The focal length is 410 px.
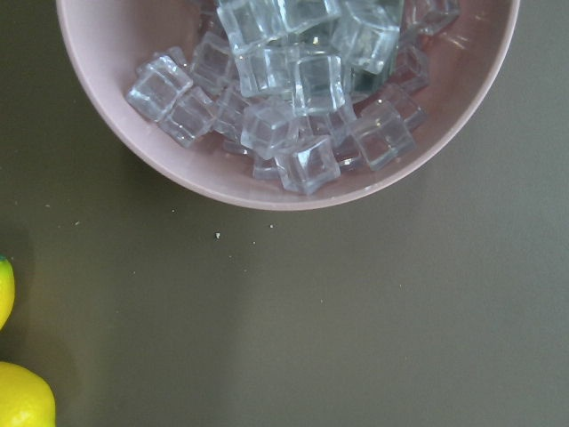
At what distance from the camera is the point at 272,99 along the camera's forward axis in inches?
7.75

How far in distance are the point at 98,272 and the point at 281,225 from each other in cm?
13.4

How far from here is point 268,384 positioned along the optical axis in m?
0.29

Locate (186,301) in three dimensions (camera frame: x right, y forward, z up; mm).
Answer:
(-70, 290, -63)

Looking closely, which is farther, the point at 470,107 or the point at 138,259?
the point at 138,259

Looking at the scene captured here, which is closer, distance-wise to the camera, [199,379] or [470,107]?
[470,107]

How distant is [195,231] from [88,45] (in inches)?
5.31

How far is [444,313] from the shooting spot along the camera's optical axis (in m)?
0.28

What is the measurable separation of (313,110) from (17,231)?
0.23m

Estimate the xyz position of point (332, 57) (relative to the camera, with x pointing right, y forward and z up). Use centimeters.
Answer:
(2.1, 18.5, 6.9)

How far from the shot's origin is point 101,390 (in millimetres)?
298

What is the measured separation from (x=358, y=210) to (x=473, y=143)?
87 millimetres

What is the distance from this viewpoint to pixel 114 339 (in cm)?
29.4

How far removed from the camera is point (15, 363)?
0.30 m

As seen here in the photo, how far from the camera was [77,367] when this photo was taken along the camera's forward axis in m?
0.30

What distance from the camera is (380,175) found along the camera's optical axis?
0.619ft

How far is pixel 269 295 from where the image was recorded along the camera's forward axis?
28.7cm

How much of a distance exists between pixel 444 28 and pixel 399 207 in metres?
0.11

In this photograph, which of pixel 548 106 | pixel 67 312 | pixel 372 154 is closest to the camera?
pixel 372 154

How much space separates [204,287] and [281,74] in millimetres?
163

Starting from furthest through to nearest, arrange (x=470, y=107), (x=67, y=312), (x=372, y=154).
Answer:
(x=67, y=312), (x=372, y=154), (x=470, y=107)

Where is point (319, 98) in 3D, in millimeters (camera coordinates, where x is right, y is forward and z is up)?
(16, 189, 52)
